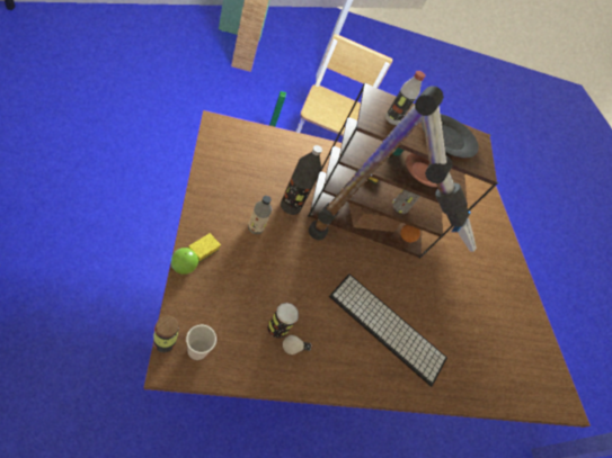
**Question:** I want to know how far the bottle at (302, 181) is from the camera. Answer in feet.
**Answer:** ~5 feet.

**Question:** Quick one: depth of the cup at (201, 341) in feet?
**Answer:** ~4 feet.

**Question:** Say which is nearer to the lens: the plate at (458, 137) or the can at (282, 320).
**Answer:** The can.

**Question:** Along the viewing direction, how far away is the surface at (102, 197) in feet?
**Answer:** ~8 feet.

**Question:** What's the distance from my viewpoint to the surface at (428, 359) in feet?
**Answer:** ~5 feet.

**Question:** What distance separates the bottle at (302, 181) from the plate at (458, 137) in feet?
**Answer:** ~2 feet.

